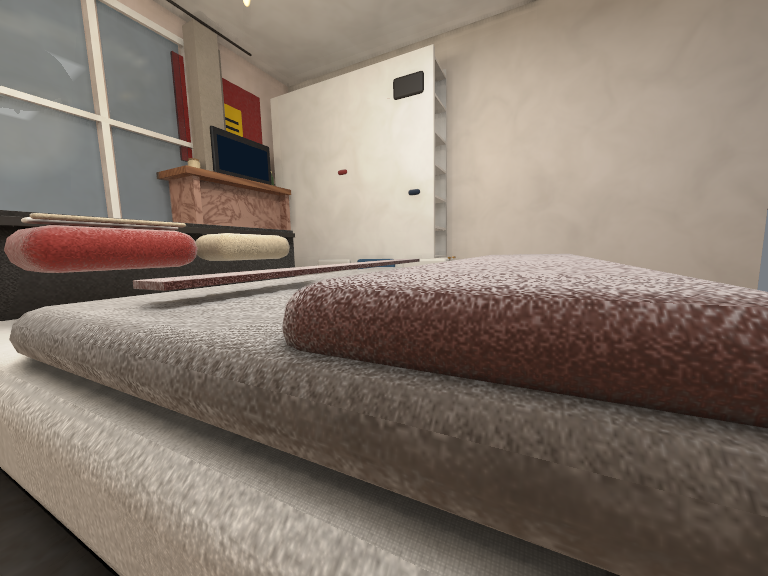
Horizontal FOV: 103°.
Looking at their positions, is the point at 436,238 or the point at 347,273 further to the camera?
the point at 436,238

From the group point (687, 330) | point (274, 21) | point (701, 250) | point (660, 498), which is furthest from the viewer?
point (274, 21)

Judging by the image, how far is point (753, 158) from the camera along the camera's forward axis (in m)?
2.299

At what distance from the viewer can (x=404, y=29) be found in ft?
10.224

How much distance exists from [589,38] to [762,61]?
118.2 cm

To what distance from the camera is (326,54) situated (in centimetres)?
348.3

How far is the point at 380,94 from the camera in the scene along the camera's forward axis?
306.1 cm

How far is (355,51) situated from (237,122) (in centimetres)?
155.1

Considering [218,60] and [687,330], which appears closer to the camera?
[687,330]

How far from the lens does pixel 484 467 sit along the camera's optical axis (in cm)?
22.9

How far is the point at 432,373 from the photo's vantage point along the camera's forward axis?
0.962 feet

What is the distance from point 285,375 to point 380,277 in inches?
6.73

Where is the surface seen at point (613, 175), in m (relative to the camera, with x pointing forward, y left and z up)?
(2.685, -2.020, 0.990)

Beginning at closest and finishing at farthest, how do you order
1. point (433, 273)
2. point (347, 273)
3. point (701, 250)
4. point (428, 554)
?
1. point (428, 554)
2. point (433, 273)
3. point (347, 273)
4. point (701, 250)

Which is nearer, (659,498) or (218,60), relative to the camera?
(659,498)

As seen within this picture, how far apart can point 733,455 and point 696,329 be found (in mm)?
77

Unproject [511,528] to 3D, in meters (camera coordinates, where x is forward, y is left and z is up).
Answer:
(0.227, -0.095, -0.179)

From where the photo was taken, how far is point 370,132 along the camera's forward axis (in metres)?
3.158

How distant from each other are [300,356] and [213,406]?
12.5 centimetres

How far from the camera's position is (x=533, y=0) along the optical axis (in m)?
2.787

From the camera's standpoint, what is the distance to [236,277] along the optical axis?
2.686 ft

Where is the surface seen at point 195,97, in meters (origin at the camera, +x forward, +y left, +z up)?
(2.853, 1.764, 1.782)

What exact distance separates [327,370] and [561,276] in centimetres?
29.9
